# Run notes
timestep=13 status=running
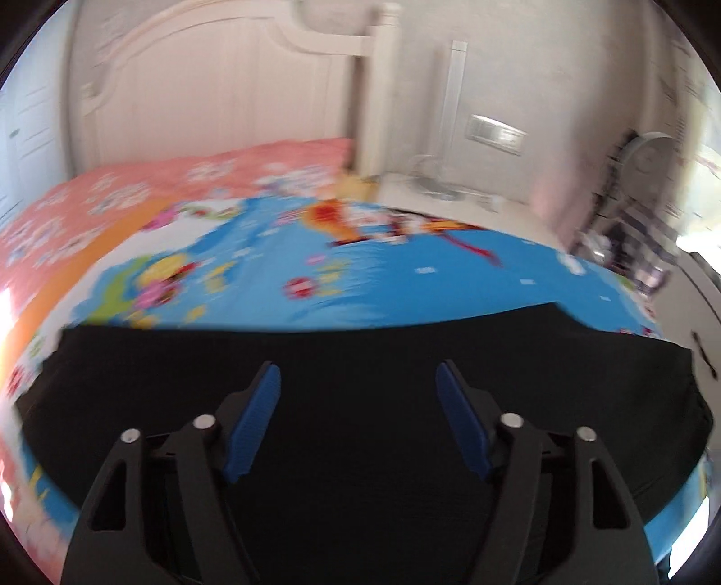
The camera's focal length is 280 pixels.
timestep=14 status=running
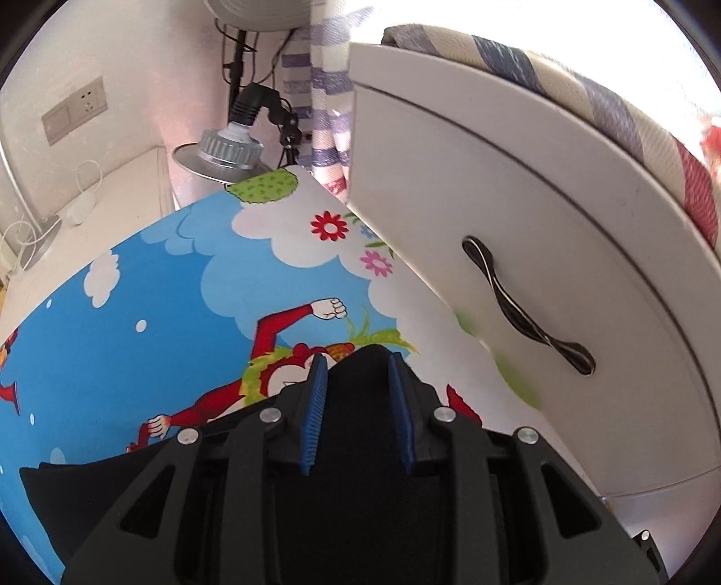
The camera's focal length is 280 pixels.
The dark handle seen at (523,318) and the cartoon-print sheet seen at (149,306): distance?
29.2 centimeters
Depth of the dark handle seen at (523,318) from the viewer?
14.4 centimeters
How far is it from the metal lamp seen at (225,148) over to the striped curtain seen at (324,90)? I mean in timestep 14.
18.4 centimeters
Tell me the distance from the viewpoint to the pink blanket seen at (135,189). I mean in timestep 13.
60.0 centimeters
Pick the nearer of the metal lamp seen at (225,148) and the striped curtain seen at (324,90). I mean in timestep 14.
The striped curtain
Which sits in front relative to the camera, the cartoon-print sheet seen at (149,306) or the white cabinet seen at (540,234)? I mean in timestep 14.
The white cabinet
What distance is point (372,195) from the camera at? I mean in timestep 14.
25.4 centimeters
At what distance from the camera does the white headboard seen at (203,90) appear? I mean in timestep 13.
64.5 centimeters
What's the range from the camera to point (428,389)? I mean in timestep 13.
21.7 centimeters
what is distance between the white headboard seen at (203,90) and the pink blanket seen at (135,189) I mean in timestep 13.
41.2 centimeters
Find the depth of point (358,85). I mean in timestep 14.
18.3 centimeters
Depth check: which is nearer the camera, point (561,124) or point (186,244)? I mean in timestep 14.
Point (561,124)
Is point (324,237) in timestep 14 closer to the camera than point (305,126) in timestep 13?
Yes
